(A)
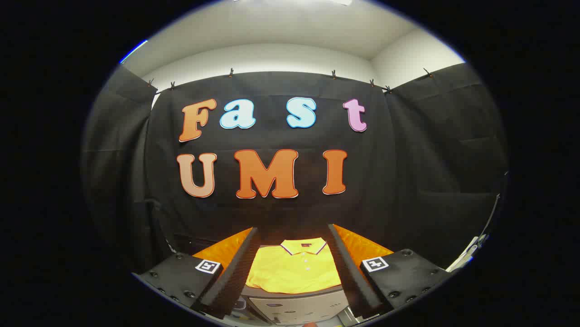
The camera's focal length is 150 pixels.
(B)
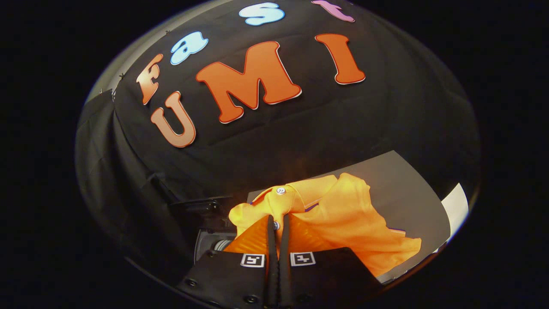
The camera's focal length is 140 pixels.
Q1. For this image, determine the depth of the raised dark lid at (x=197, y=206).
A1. 41.7 cm

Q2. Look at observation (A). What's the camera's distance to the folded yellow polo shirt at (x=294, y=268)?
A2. 32.4 cm

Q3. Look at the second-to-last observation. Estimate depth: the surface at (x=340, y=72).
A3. 105.4 cm

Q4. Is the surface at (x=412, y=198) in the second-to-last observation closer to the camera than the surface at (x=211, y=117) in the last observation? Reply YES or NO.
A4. NO

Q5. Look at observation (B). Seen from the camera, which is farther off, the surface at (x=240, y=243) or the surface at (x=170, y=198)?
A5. the surface at (x=170, y=198)

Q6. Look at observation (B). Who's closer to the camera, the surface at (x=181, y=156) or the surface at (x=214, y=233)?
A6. the surface at (x=214, y=233)

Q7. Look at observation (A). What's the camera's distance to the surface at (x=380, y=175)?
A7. 92.6 cm

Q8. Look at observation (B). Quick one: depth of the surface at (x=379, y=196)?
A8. 17.9 cm

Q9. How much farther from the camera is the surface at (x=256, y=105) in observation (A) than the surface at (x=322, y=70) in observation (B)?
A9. 45.6 cm

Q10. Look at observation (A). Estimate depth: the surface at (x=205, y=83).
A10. 81.9 cm

